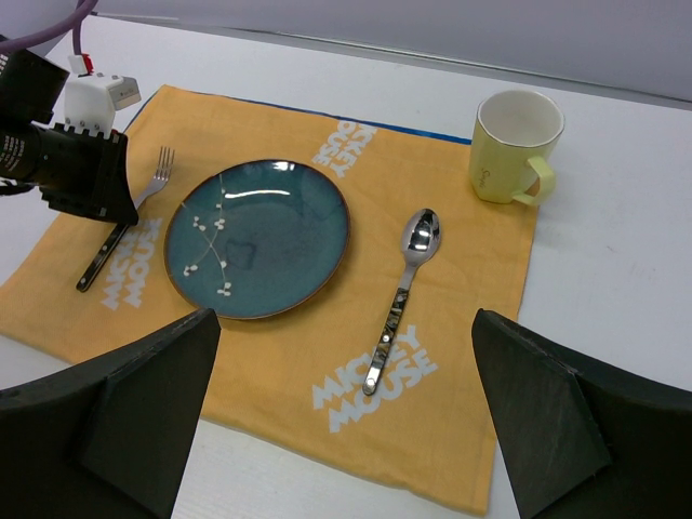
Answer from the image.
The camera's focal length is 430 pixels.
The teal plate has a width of 211 millimeters.
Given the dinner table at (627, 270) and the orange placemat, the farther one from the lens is the dinner table.
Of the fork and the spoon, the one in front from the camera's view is the spoon.
